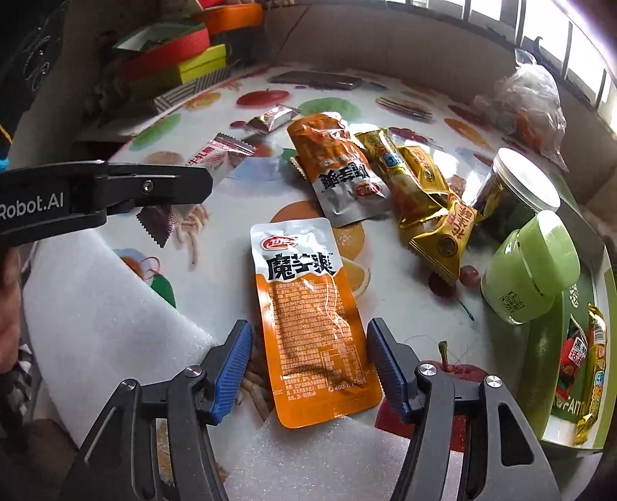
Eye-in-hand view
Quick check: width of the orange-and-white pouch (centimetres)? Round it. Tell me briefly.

That'd be about 5 centimeters.

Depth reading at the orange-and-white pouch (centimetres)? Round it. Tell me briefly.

Estimated at 12 centimeters.

